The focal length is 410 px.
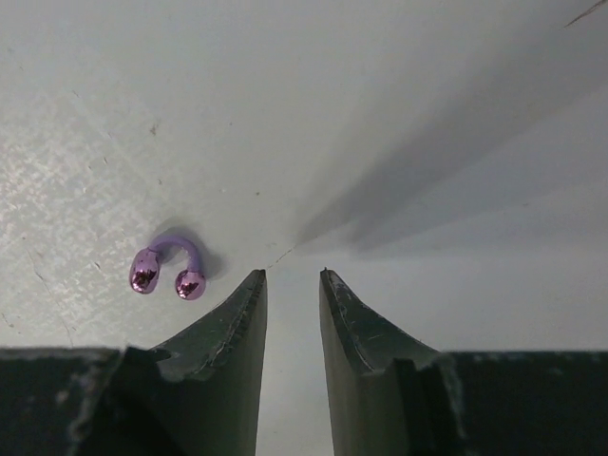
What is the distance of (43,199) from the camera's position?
0.16 meters

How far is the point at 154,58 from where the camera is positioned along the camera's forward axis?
122 millimetres

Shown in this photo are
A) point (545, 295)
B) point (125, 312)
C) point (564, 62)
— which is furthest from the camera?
point (125, 312)

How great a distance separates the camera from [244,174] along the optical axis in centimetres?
14.1

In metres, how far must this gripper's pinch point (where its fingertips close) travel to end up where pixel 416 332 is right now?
0.07

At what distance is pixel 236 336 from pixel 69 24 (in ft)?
0.35

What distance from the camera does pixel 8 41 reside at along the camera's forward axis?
0.404 ft

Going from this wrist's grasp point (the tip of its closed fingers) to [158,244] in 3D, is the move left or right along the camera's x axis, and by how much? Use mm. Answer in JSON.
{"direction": "left", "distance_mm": 55}

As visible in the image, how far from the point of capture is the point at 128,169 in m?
0.14

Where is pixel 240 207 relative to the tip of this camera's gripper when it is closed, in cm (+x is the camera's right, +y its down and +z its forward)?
(-1.9, -2.5, 0.0)

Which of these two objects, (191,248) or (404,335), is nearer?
(404,335)

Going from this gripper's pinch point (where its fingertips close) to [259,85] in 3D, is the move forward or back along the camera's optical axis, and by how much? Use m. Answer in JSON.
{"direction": "back", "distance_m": 0.026}

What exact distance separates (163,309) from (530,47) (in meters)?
0.17

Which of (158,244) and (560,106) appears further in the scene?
(158,244)

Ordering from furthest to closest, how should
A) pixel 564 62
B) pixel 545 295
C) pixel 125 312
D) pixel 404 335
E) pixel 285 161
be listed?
pixel 125 312
pixel 545 295
pixel 285 161
pixel 564 62
pixel 404 335

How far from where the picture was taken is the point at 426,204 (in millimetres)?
140

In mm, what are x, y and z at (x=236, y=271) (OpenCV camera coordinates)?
(-28, 18, 168)

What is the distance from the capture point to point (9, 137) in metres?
0.14

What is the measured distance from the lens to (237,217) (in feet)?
0.50

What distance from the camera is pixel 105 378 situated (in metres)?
0.03

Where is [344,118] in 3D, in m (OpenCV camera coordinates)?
(0.012, -0.034, 0.126)

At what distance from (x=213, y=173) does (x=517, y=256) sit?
113mm

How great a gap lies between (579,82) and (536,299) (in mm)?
83

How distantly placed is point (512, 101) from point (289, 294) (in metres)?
0.11

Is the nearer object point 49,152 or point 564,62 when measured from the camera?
point 564,62

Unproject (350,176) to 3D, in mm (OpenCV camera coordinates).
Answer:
(15, -17, 137)
